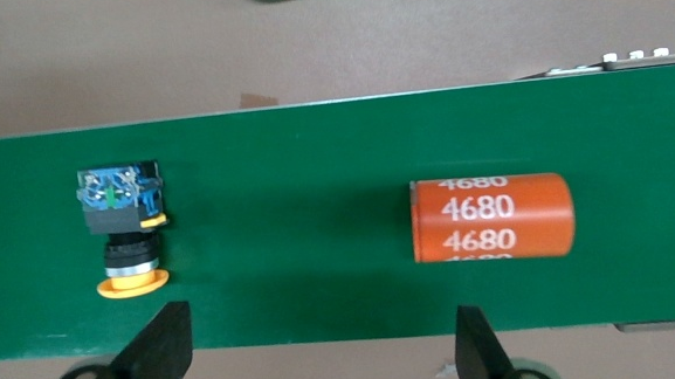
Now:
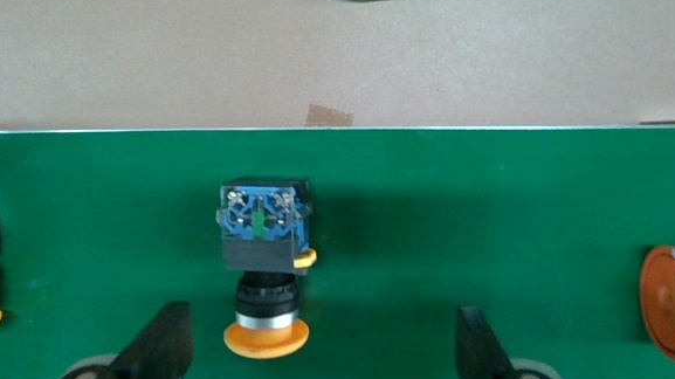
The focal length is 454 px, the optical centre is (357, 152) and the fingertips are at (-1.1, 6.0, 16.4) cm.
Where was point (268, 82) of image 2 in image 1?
[204, 78]
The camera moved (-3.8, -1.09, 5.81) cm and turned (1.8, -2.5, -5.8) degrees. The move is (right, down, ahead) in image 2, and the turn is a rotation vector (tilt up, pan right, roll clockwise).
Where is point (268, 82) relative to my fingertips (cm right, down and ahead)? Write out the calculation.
Match in image 1: (204, 78)
Lens distortion: small
Corrected for the turn = (204, 78) rotated by (-1.8, 2.5, 5.8) degrees = (234, 80)
Disparity in x = 234 - 268 = -34 px
Pixels from centre = 234 - 357 = -123 px
Depth = (focal length * move right - pixels from centre * move ahead) / disparity = (454 * (-3.8) - (-123) * 5.81) / (-34) = (-1725.2 - (-714.63)) / (-34) = -1010.57 / (-34) = 29.7 cm
Right of the camera = (x - centre x) * depth / focal length = (268 - 357) * 29.7 / 454 = -5.8 cm
Down from the camera = (y - centre y) * depth / focal length = (82 - 152) * 29.7 / 454 = -4.6 cm
Offset = (right, down, depth) - fingertips = (-5.8, -4.6, 29.7) - (-1.1, 6.0, 16.4) = (-4.7, -10.6, 13.3) cm
Between the fingers? no
